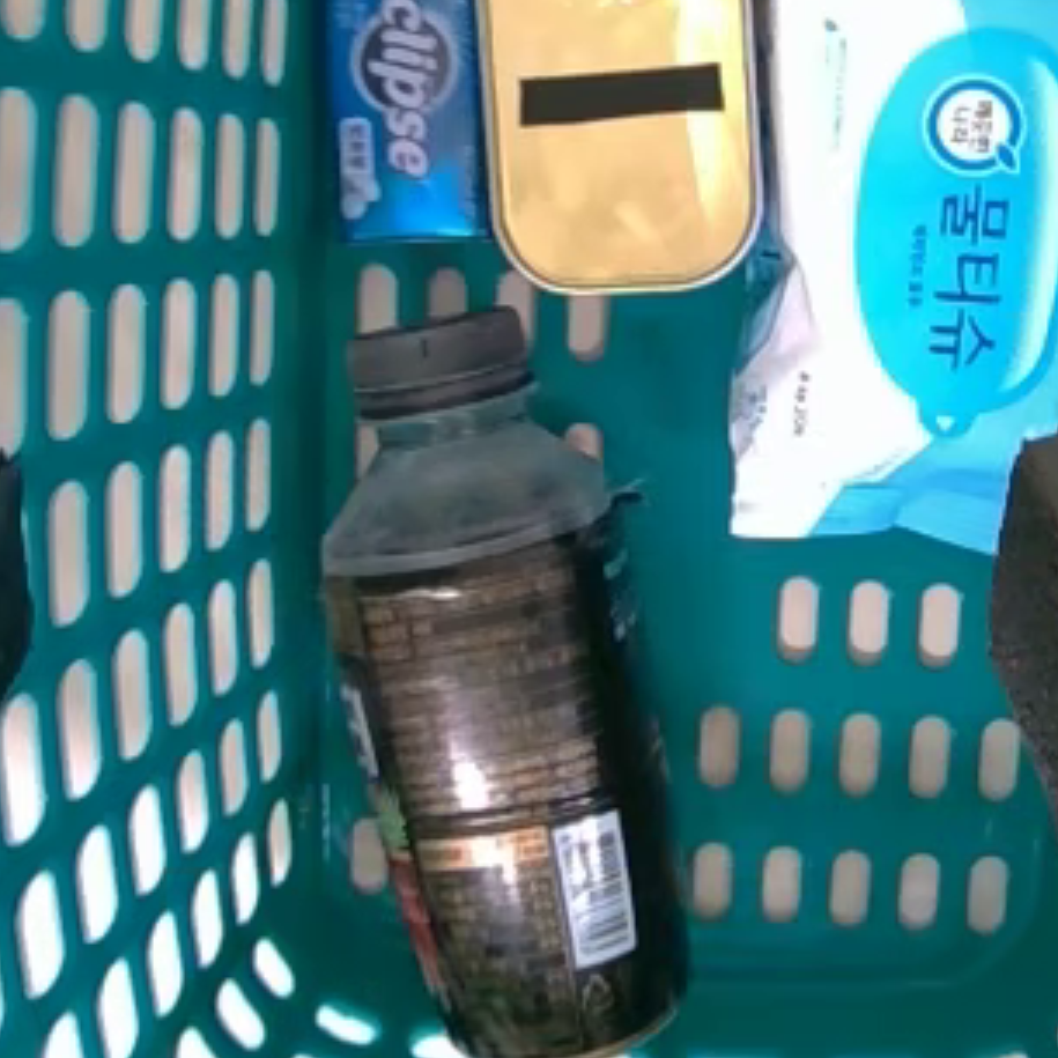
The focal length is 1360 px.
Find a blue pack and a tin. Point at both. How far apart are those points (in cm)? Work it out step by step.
Blue pack: at (400, 74), depth ≈ 31.2 cm
Tin: at (619, 57), depth ≈ 28.4 cm
Difference in the image plane ≈ 5.0 cm
Depth difference = 31.2 - 28.4 = 2.8 cm
Total distance = √(difference in the image plane² + depth difference²) = √(5.0² + 2.8²) = 5.7 cm
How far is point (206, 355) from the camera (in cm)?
28.4
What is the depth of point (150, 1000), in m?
0.28
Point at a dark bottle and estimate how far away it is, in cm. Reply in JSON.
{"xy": [501, 716], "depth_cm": 28.2}
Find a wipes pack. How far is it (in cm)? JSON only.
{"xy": [952, 230], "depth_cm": 28.0}
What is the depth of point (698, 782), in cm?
35.3
